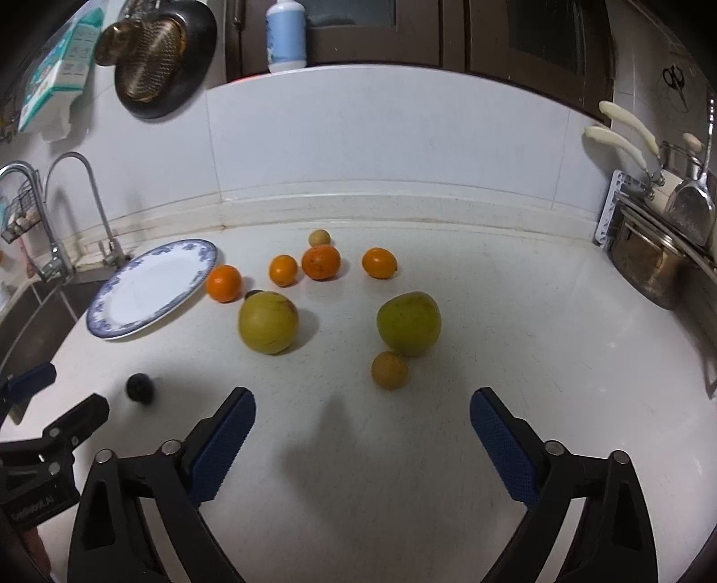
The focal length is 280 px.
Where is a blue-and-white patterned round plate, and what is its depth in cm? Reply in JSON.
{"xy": [157, 280], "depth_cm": 29.9}
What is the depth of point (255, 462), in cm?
14.5
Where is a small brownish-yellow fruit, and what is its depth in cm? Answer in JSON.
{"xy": [389, 369], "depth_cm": 17.9}
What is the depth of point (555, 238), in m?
0.40
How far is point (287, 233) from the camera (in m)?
0.39
